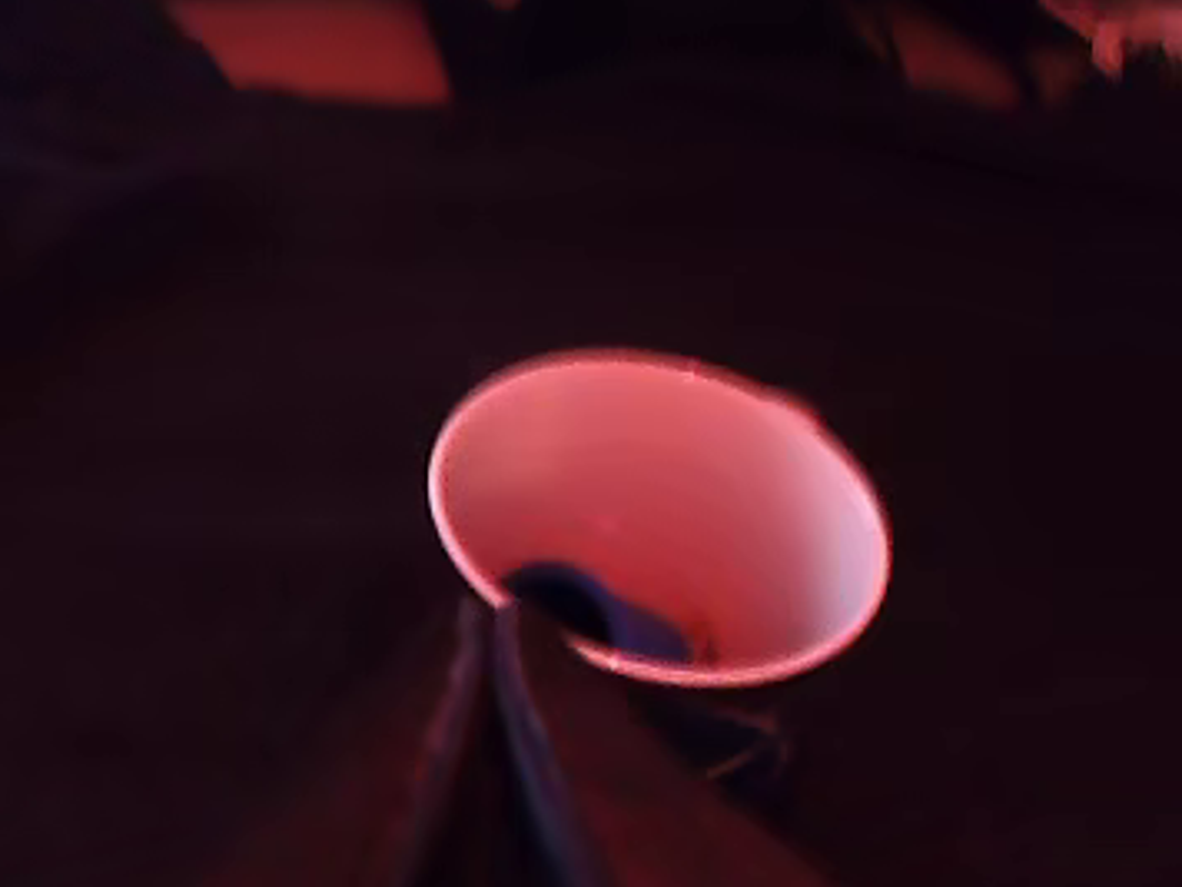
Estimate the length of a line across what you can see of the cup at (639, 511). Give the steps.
Actual size ≈ 8.1 cm
Endpoints: (440, 437), (882, 603)
Size in pixels = √((882 − 440)² + (603 − 437)²) = 472 px
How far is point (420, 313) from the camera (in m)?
0.433
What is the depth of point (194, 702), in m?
0.316
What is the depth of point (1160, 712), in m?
0.337
